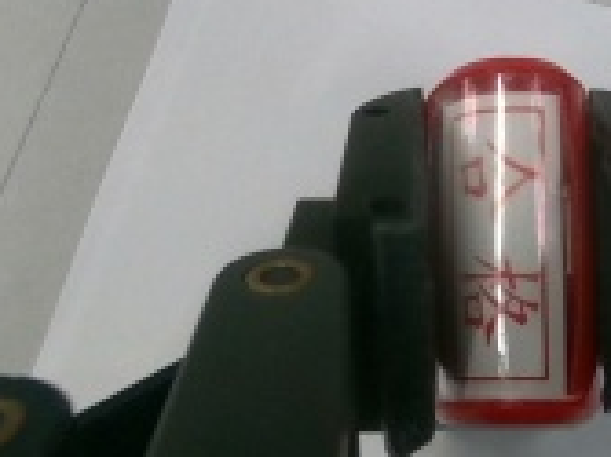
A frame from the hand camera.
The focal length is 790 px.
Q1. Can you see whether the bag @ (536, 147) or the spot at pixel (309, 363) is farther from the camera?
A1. not in view

Q2. Where along the depth axis is the spot at pixel (129, 246), counting from the camera? (in centimeters) No need to be exact.
A2. 14 centimeters

Q3. What's the depth of the spot at pixel (393, 334) in this frame? (in centimeters) No need to be exact.
A3. 9 centimeters

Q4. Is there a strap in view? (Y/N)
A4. N

Q5. Point to a red stamp.
A5. (510, 254)

